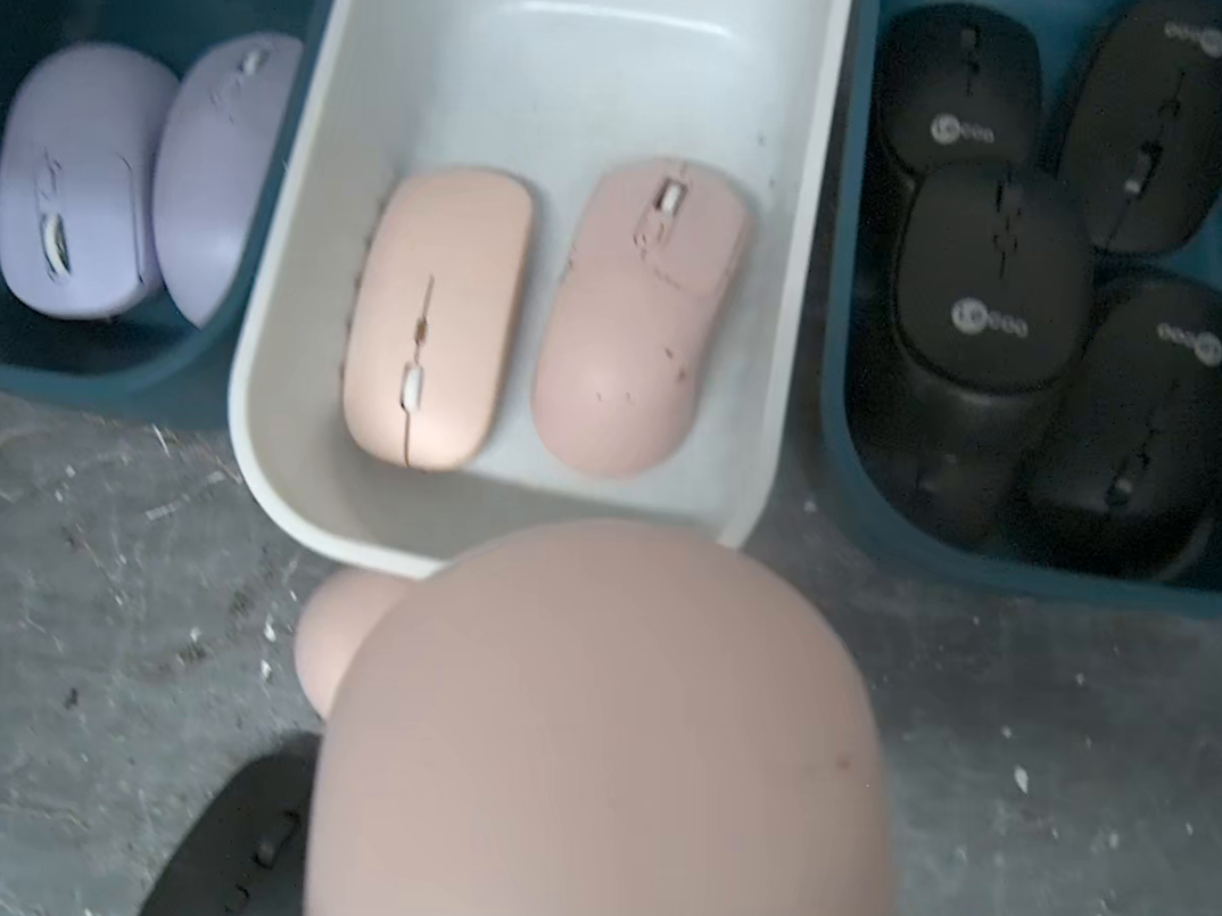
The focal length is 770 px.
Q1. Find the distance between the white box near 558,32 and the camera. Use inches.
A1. 11.8

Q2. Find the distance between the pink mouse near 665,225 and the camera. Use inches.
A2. 10.1

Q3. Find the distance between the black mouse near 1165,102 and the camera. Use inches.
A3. 10.2

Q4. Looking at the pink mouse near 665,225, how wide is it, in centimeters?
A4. 5.3

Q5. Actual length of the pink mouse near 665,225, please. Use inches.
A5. 4.4

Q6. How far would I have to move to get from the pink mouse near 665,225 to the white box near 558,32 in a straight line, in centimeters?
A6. 10.5

